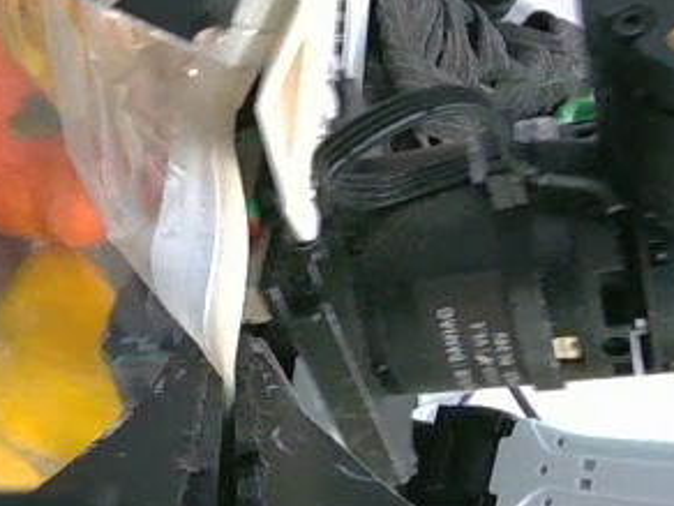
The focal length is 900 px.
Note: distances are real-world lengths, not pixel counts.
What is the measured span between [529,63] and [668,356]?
1.177ft

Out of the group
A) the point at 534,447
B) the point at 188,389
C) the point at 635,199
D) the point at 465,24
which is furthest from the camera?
the point at 534,447

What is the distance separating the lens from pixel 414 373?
7.79 inches

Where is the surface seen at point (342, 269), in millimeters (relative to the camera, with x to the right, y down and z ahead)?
(1, 3, 188)

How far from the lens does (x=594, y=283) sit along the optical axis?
0.596 ft

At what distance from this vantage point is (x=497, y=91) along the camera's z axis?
0.54 m

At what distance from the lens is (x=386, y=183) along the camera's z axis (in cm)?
18.9

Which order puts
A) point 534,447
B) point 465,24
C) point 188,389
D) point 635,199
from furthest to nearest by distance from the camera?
point 534,447
point 465,24
point 635,199
point 188,389

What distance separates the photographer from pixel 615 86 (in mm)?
149

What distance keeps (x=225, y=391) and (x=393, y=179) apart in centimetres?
8.8

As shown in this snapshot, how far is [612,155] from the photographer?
16.9 cm

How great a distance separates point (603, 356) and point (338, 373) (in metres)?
0.05

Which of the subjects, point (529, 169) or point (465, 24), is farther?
point (465, 24)

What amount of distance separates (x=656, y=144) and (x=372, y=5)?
0.951 feet

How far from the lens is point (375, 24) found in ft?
1.38

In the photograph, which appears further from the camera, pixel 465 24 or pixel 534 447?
pixel 534 447

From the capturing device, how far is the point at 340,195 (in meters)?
0.19

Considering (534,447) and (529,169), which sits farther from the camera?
(534,447)

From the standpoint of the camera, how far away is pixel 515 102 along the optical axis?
56.8 centimetres

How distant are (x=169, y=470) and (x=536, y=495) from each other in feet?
1.60

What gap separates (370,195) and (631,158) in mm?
52

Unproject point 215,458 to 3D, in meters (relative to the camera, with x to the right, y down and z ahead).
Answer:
(-0.012, 0.021, 0.090)

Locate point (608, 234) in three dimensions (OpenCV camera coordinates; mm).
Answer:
(52, -4, 180)
